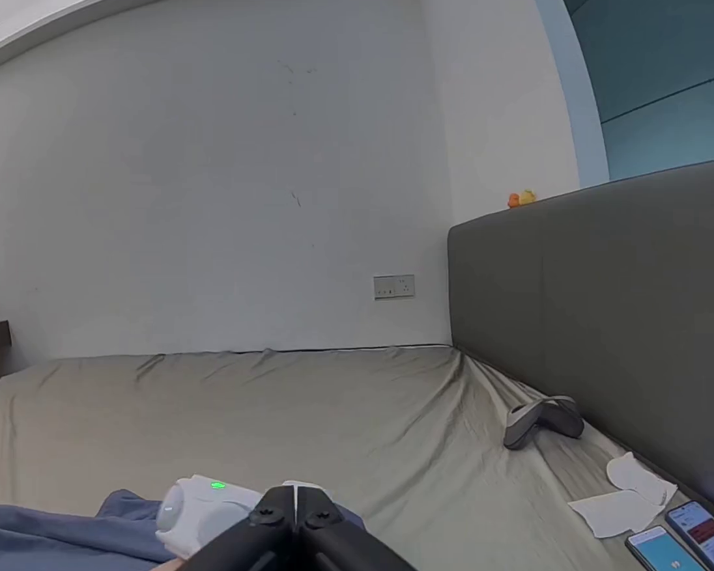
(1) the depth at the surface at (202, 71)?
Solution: 1437 millimeters
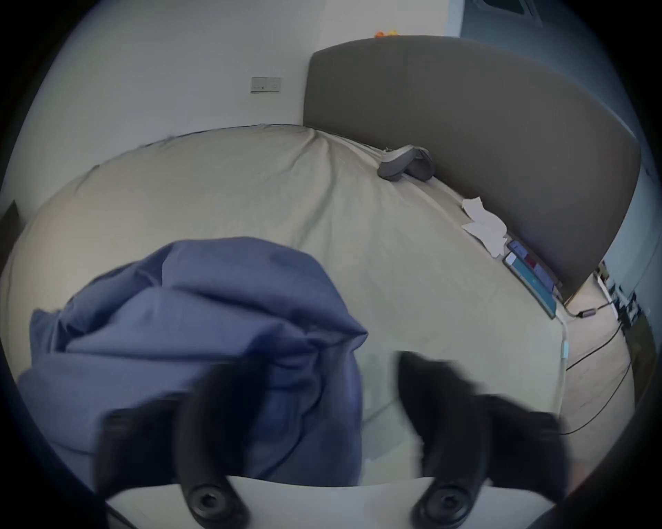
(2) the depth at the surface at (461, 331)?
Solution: 148 millimeters
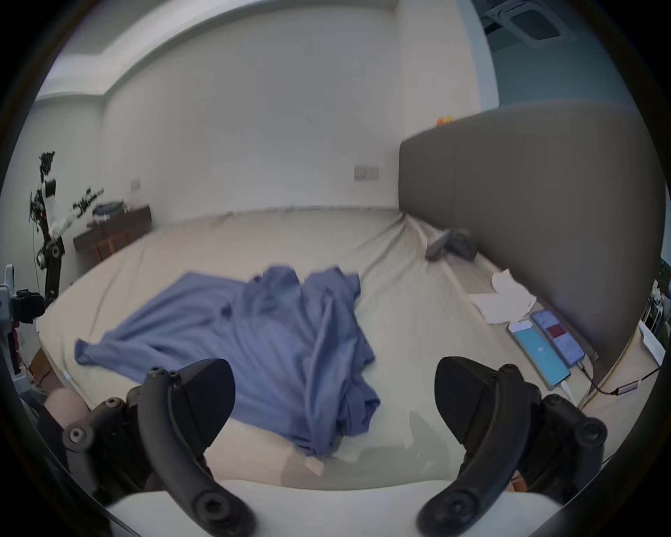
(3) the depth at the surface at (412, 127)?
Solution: 1033 millimeters
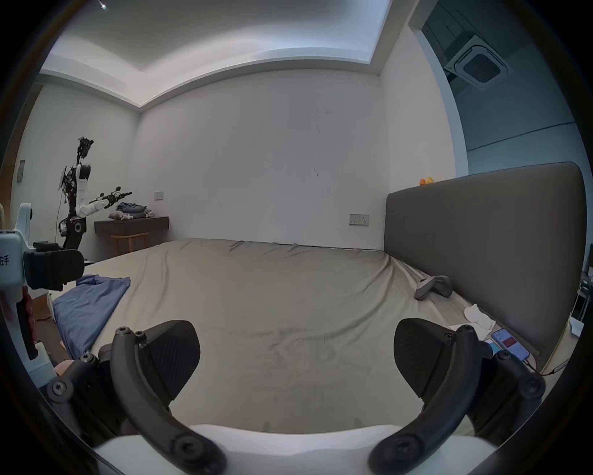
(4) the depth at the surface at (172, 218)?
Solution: 1625 millimeters
